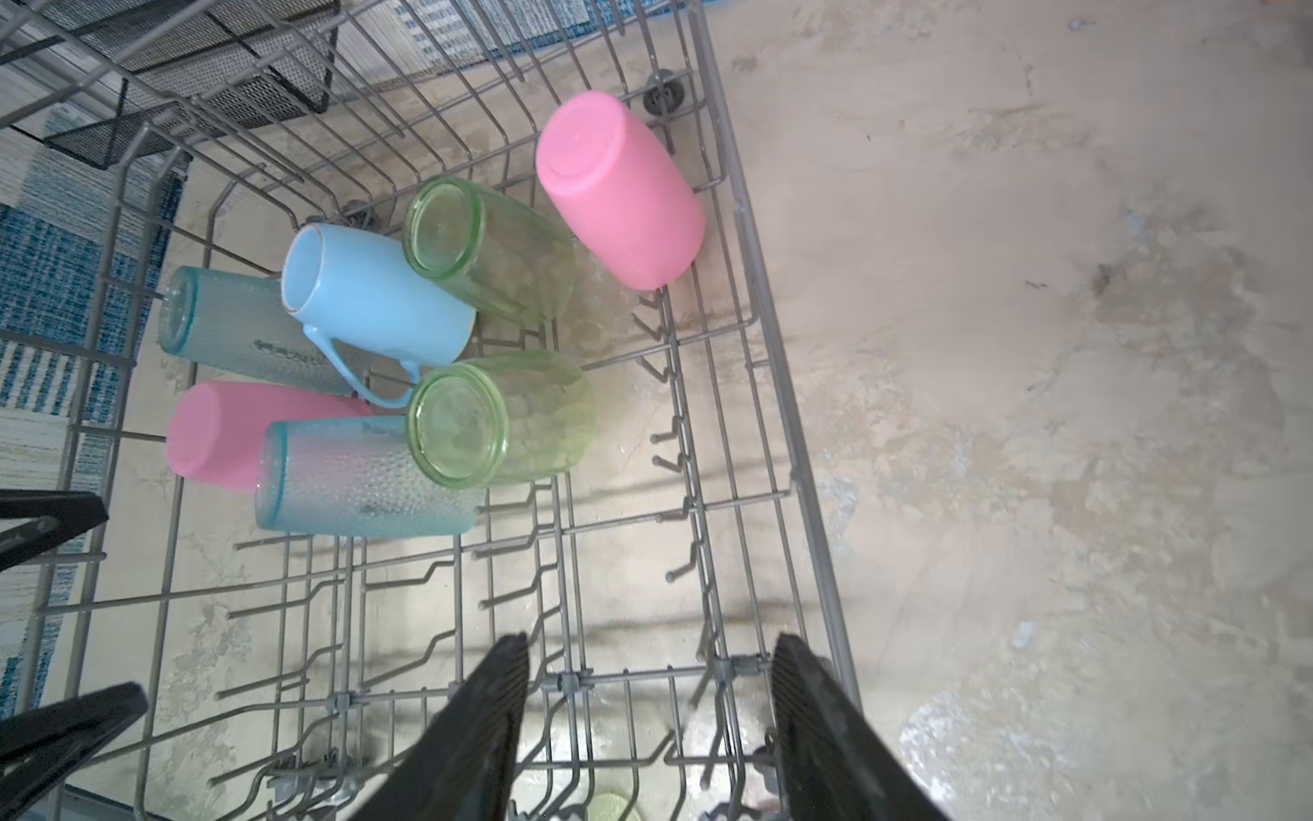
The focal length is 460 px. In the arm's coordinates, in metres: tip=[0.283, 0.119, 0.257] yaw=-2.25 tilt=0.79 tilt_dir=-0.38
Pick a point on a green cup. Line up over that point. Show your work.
Green cup: pixel (503, 258)
Where the gripper would land: (746, 580)
Error right in the image ≈ -0.128 m
Error up in the image ≈ 0.184 m
Image right, in the arm's axes = (cos(yaw), sin(yaw)) = (cos(-2.25), sin(-2.25)) = (-0.628, -0.778)
Image up, in the arm's axes = (-sin(yaw), cos(yaw)) = (0.778, -0.628)
Move = error right × image right + error up × image up = -0.128 × (-0.628, -0.778) + 0.184 × (0.778, -0.628) = (0.224, -0.016) m
New position = tip + move = (0.283, 0.119) + (0.224, -0.016) = (0.507, 0.103) m
Distance to move = √(0.224² + (-0.016)²) = 0.225 m
Lined up before moving (within 0.02 m)? 0.225 ≥ 0.02, so no
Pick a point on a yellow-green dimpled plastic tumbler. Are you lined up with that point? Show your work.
Yellow-green dimpled plastic tumbler: pixel (503, 414)
Where the gripper would land: (746, 580)
Error right in the image ≈ -0.106 m
Error up in the image ≈ 0.084 m
Image right, in the arm's axes = (cos(yaw), sin(yaw)) = (cos(-2.25), sin(-2.25)) = (-0.628, -0.778)
Image up, in the arm's axes = (-sin(yaw), cos(yaw)) = (0.778, -0.628)
Move = error right × image right + error up × image up = -0.106 × (-0.628, -0.778) + 0.084 × (0.778, -0.628) = (0.132, 0.030) m
New position = tip + move = (0.283, 0.119) + (0.132, 0.030) = (0.415, 0.149) m
Distance to move = √(0.132² + 0.030²) = 0.135 m
Lined up (within 0.02 m)? 0.135 ≥ 0.02, so no
